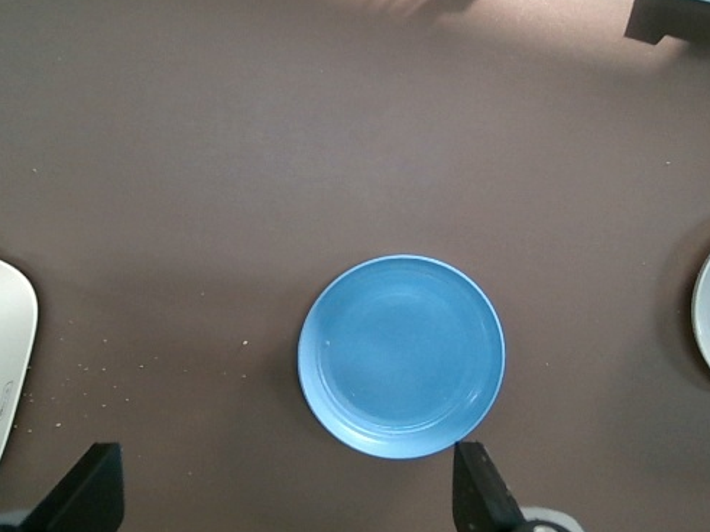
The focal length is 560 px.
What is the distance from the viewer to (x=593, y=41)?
55.8cm

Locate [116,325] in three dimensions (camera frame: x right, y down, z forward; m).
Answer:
(-0.231, 0.058, 0.532)

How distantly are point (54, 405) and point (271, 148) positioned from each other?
32.7cm

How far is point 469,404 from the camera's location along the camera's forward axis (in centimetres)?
56.6

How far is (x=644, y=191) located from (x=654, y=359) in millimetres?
174

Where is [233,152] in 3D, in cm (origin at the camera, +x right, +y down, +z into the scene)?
(-11.7, -10.9, 52.8)

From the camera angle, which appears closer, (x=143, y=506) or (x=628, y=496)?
(x=143, y=506)

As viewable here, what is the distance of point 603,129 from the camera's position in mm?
568

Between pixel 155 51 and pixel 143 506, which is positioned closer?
pixel 155 51

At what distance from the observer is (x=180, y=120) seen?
51.9cm

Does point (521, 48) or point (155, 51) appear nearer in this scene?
point (155, 51)

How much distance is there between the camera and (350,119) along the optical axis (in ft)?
1.764

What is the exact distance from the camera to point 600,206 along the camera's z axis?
576mm

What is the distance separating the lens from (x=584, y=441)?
1.968ft

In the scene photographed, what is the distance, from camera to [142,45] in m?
0.508

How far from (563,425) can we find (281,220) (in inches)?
14.11

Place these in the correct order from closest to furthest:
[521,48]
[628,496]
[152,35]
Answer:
[152,35] < [521,48] < [628,496]

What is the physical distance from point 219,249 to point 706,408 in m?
0.532

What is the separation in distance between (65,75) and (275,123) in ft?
0.660

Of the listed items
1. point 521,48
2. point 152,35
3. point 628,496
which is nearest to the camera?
point 152,35

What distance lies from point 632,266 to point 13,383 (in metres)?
0.608

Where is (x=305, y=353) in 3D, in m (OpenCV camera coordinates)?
(-0.048, 0.083, 0.540)

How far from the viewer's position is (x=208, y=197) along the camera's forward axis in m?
0.530
